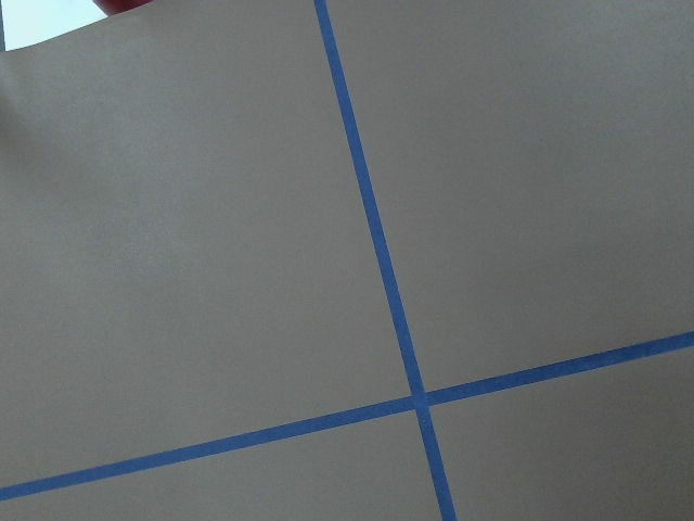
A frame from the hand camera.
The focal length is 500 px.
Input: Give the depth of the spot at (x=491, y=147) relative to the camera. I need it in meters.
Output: 0.397 m
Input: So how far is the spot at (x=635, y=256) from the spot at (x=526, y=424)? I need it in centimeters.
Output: 14.6 cm
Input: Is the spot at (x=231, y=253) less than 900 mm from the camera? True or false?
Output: true
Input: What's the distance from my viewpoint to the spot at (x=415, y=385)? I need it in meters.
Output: 0.379 m
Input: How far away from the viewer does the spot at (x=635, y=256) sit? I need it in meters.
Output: 0.367 m
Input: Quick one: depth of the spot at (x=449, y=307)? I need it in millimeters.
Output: 384 mm
